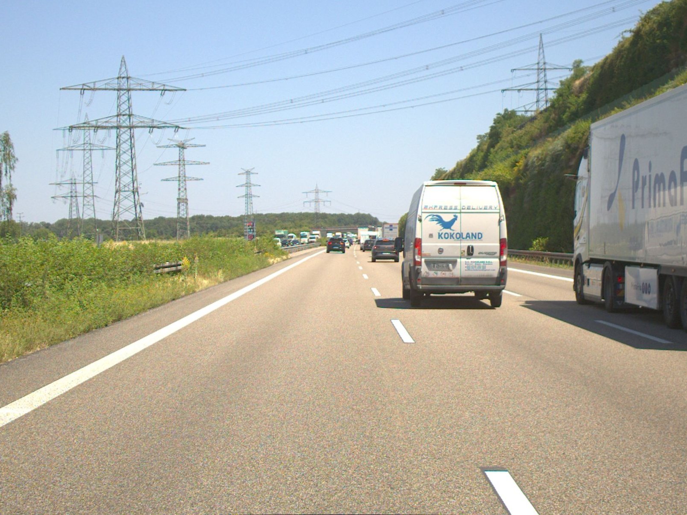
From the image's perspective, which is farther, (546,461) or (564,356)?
(564,356)

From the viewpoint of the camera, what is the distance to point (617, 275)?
3060cm

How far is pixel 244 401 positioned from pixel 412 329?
10661 millimetres

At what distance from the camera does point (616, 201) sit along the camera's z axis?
3102 cm

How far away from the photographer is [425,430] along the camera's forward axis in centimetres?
1167

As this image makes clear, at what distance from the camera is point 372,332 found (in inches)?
934

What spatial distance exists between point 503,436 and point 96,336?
12.2 metres

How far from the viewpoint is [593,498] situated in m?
8.61

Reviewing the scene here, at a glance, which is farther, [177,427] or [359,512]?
[177,427]

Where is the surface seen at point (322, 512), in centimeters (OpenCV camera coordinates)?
(-12, 141, 819)

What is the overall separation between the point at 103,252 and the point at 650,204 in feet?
39.3

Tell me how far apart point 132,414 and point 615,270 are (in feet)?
66.4

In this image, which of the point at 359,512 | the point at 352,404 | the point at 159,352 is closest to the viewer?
the point at 359,512

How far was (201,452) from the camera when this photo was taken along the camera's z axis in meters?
10.4

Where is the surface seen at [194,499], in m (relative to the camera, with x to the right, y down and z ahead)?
(-0.87, 1.41, 8.59)

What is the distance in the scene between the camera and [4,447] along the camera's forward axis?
1043cm

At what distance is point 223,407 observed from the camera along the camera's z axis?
13113 millimetres

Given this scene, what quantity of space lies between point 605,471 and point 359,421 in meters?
3.10

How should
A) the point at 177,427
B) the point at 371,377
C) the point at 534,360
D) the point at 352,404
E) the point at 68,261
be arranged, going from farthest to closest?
the point at 68,261 > the point at 534,360 > the point at 371,377 > the point at 352,404 > the point at 177,427

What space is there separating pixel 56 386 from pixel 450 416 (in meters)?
4.47

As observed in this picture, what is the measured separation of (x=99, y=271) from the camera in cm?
3087

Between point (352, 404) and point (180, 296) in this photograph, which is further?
point (180, 296)

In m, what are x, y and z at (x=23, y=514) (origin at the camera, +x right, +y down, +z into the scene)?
(-1.75, 1.40, 8.06)
